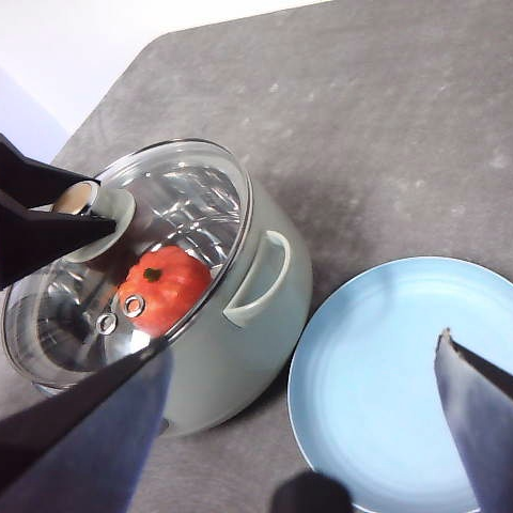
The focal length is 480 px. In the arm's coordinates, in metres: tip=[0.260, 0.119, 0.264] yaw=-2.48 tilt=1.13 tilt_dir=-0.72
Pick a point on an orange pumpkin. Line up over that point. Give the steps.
Orange pumpkin: pixel (169, 280)
Going straight down, the gripper lands: below the picture
Gap right in the picture ≈ -0.175 m
Gap up in the picture ≈ 0.179 m
Picture right, in the arm's axes = (cos(yaw), sin(yaw)) = (cos(-2.48), sin(-2.48)) = (-0.789, -0.614)
Picture up, in the arm's axes = (-sin(yaw), cos(yaw)) = (0.614, -0.789)
Move = gap right × picture right + gap up × picture up = -0.175 × (-0.789, -0.614) + 0.179 × (0.614, -0.789) = (0.248, -0.034) m
Goal = tip + move = (0.260, 0.119) + (0.248, -0.034) = (0.508, 0.085) m
Distance to move = √(0.248² + (-0.034)²) = 0.250 m
Already lined up (within 0.02 m)? 0.250 ≥ 0.02, so no
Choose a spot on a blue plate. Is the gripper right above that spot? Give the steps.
Blue plate: pixel (368, 422)
Going straight down, the gripper lands: below the picture
Gap right in the picture ≈ -0.041 m
Gap up in the picture ≈ 0.079 m
Picture right, in the arm's axes = (cos(yaw), sin(yaw)) = (cos(-2.48), sin(-2.48)) = (-0.789, -0.614)
Picture up, in the arm's axes = (-sin(yaw), cos(yaw)) = (0.614, -0.789)
Move = gap right × picture right + gap up × picture up = -0.041 × (-0.789, -0.614) + 0.079 × (0.614, -0.789) = (0.081, -0.037) m
Goal = tip + move = (0.260, 0.119) + (0.081, -0.037) = (0.341, 0.082) m
Distance to move = √(0.081² + (-0.037)²) = 0.089 m
Lined up (within 0.02 m)? 0.089 ≥ 0.02, so no
